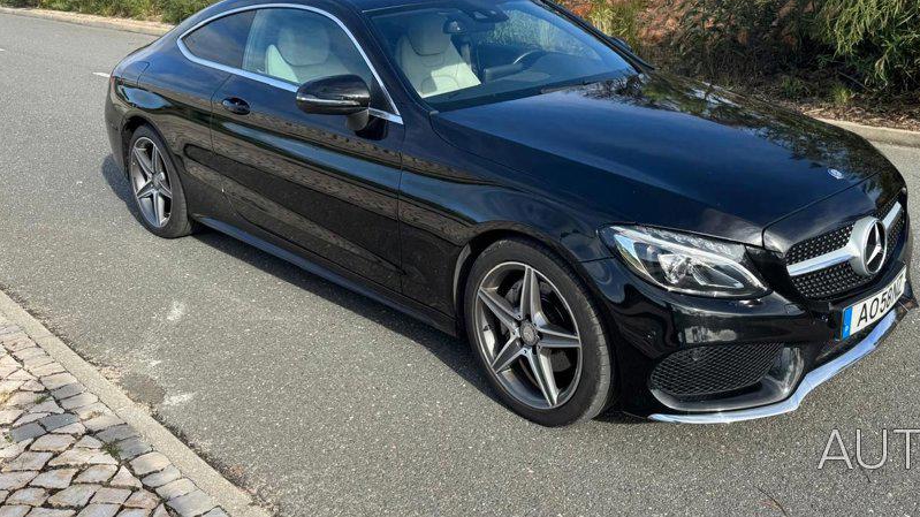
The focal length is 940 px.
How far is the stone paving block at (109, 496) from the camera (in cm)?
313.1
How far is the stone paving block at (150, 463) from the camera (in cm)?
332.8
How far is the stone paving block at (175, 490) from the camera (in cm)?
318.0
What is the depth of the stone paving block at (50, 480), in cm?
322.3
